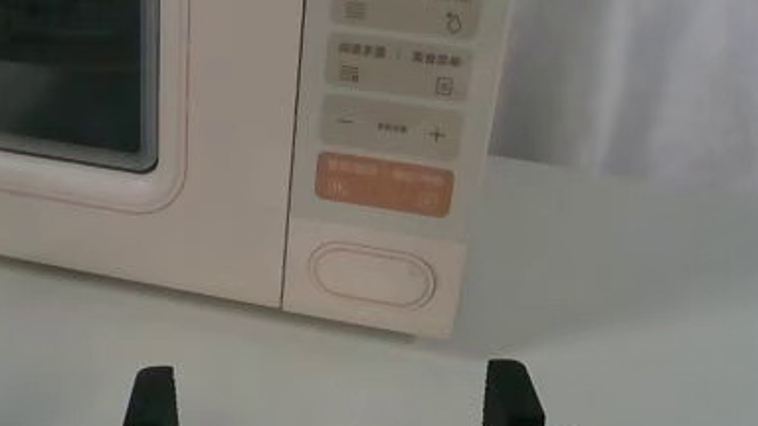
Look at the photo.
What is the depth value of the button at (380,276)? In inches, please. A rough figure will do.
14 in
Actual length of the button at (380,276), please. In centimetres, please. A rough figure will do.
6 cm
